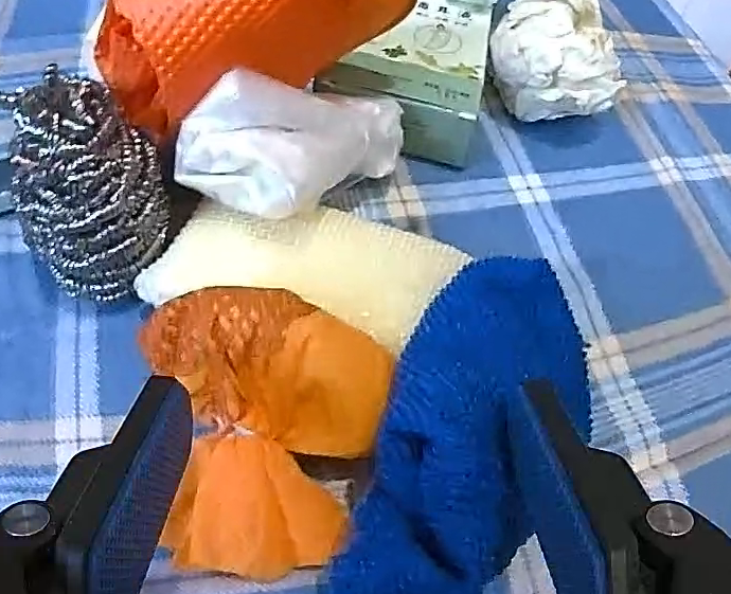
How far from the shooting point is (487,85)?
24.9cm

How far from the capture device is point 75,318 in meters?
0.17

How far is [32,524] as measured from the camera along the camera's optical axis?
74mm

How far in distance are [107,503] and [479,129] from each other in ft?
0.64

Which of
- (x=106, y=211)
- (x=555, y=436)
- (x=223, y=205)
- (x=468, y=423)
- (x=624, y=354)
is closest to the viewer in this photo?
(x=555, y=436)

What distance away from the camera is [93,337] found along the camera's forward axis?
6.62 inches

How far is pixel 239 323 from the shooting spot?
5.51 inches

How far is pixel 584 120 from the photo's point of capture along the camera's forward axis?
249 millimetres

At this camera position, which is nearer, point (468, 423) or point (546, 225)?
point (468, 423)

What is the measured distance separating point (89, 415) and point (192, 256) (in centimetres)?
5.0

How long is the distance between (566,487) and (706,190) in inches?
7.82

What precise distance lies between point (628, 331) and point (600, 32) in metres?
0.11

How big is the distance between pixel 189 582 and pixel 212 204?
0.315 feet

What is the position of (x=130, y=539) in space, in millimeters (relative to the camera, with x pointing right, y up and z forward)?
(-33, -35, 85)

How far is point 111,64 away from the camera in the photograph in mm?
153

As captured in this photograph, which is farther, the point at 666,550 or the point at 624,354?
the point at 624,354

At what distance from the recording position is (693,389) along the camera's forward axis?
187 millimetres

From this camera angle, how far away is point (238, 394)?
142 mm

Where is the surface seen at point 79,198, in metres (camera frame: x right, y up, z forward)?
(-0.067, 0.022, 0.142)

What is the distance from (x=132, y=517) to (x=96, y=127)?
92 millimetres

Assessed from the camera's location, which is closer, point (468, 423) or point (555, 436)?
point (555, 436)

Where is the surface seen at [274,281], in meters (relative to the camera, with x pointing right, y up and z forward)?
(-0.022, 0.004, 0.161)

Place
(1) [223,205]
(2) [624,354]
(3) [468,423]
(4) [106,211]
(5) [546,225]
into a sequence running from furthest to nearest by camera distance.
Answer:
(5) [546,225]
(2) [624,354]
(1) [223,205]
(4) [106,211]
(3) [468,423]
